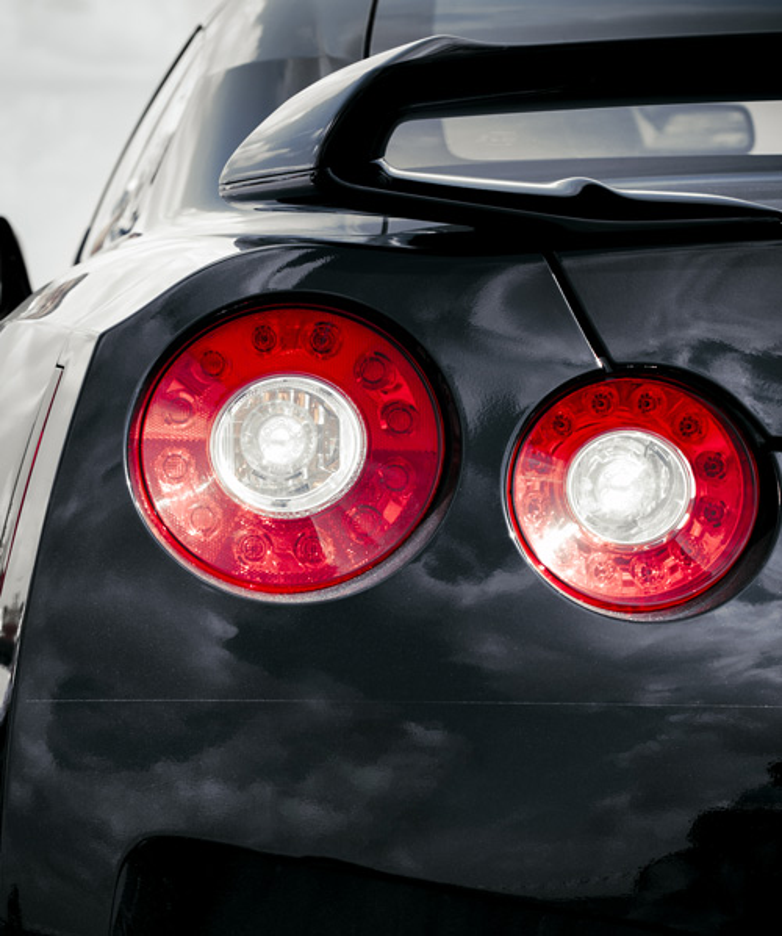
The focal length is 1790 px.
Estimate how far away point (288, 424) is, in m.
1.054
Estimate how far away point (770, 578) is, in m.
1.040
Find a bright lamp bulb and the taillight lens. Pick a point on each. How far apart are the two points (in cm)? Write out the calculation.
Bright lamp bulb: at (288, 445), depth ≈ 105.2 cm
Taillight lens: at (288, 450), depth ≈ 105.2 cm
Offset in the image plane ≈ 0.3 cm
Depth offset = 105.2 - 105.2 = 0.0 cm
Total distance = sqrt(offset in the image plane^2 + depth offset^2) = sqrt(0.3^2 + 0.0^2) = 0.3 cm
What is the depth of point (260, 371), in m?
1.057
